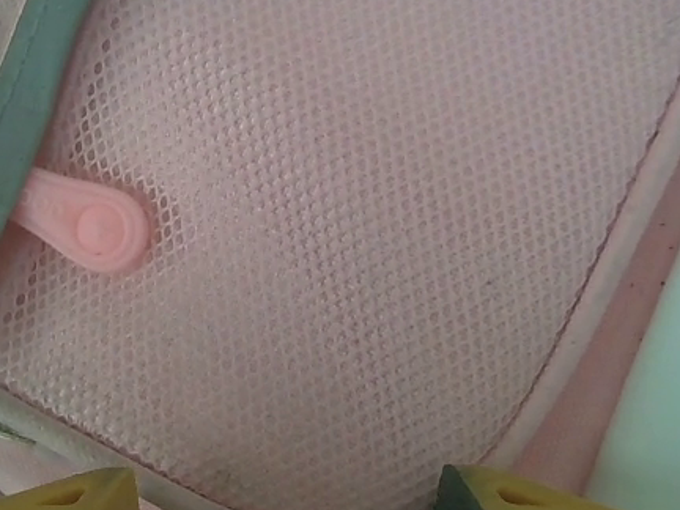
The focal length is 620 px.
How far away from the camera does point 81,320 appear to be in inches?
3.88

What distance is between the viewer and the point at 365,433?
9.9 centimetres

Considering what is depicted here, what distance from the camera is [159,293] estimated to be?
0.10 meters

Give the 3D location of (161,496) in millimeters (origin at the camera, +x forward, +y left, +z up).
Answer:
(94, 28, -38)

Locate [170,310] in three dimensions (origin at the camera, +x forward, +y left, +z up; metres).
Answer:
(0.097, 0.027, -0.009)

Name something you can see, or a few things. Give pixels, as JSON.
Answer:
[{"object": "pink mesh pocket", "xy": [386, 213]}]

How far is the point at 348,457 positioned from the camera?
0.324 ft

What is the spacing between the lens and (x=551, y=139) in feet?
0.33

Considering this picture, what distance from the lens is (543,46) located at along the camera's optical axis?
3.86 inches

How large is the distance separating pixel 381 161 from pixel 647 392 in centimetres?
6.0

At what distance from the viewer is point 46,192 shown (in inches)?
3.72

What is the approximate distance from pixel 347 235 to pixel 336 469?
0.124ft

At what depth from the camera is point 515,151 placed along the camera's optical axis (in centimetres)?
9.9

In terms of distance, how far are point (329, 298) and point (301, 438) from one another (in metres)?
0.02

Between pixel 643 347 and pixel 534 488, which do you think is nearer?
pixel 534 488
